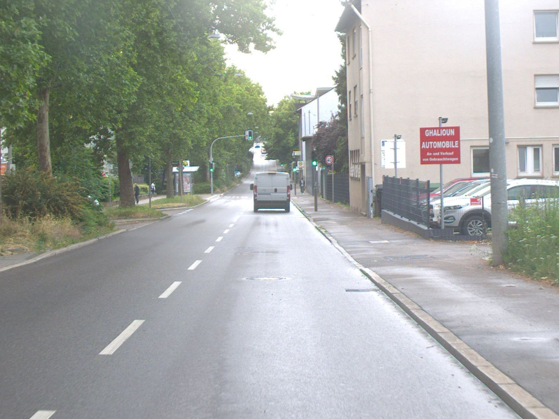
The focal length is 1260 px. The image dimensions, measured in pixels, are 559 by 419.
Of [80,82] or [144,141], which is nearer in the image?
[80,82]

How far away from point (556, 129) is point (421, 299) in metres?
40.2

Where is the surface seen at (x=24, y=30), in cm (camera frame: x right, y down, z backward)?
(-511, -357, -2540)

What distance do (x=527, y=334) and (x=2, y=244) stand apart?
18.6m

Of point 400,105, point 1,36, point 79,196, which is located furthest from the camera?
point 400,105

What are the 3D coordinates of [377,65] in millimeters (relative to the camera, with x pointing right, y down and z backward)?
(4288, -6255, -55309)

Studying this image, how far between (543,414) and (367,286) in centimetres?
1159

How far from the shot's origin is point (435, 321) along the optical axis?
46.2ft

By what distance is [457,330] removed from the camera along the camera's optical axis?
13.1 meters

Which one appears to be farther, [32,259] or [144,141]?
[144,141]

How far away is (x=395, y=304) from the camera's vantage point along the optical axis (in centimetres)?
1691

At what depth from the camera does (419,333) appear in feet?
44.0

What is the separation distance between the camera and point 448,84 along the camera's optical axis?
55.3 m

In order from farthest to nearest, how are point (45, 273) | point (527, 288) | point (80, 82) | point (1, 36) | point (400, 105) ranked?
point (400, 105) → point (80, 82) → point (1, 36) → point (45, 273) → point (527, 288)

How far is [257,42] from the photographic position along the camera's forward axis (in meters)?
61.3

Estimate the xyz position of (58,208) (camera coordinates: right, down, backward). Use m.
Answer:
(-5.99, -0.04, -34.33)

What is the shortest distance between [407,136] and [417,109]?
24.5 ft

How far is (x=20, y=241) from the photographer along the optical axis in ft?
96.6

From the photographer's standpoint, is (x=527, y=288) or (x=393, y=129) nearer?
(x=527, y=288)

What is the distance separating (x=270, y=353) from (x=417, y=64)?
1746 inches

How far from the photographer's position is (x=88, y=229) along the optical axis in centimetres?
3547

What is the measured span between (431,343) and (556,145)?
44387 millimetres

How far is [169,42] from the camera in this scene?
178ft
